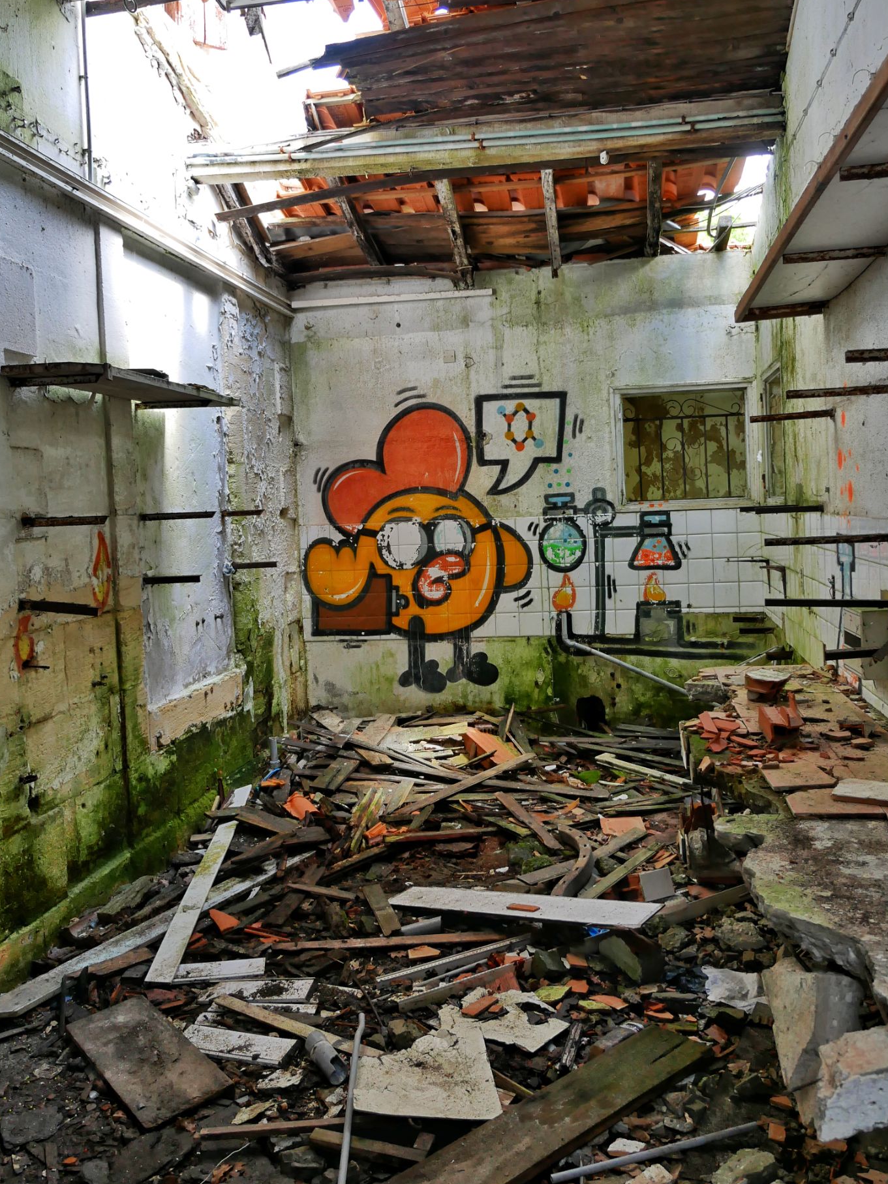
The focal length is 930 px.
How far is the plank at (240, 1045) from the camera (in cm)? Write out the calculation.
Opposite edges: (184, 1031), (293, 1048)
Physical size ≈ 31.5 cm
Size in pixels = √((293 − 184)² + (1048 − 1031)²) = 110 px
Depth = focal length × physical size ÷ size in pixels = 930 × 31.5 ÷ 110 = 266.3 cm
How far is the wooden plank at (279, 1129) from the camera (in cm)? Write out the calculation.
Opposite edges: (197, 1134), (343, 1123)
Physical size ≈ 35.6 cm
Size in pixels = √((343 − 197)² + (1134 − 1123)²) = 146 px
Depth = focal length × physical size ÷ size in pixels = 930 × 35.6 ÷ 146 = 226.8 cm
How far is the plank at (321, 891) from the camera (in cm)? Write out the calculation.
Opposite edges: (287, 884), (356, 897)
Physical size ≈ 27.0 cm
Size in pixels = √((356 − 287)² + (897 − 884)²) = 70 px
Depth = focal length × physical size ÷ size in pixels = 930 × 27.0 ÷ 70 = 358.7 cm
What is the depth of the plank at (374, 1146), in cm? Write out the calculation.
Opposite edges: (309, 1135), (422, 1159)
Physical size ≈ 27.1 cm
Size in pixels = √((422 − 309)² + (1159 − 1135)²) = 116 px
Depth = focal length × physical size ÷ size in pixels = 930 × 27.1 ÷ 116 = 217.3 cm
